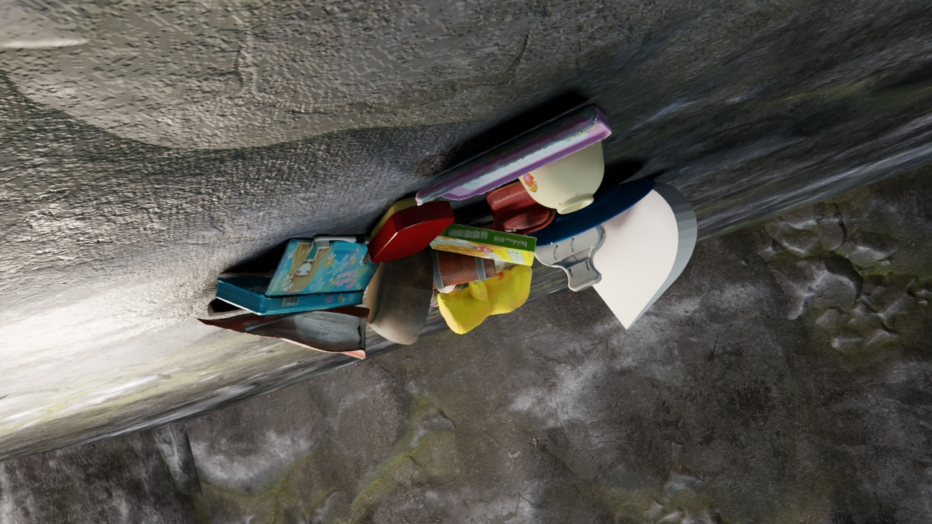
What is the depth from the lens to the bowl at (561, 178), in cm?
86.8
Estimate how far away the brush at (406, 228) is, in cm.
90.2
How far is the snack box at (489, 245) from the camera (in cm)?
102.7
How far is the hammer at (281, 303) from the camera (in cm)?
114.8
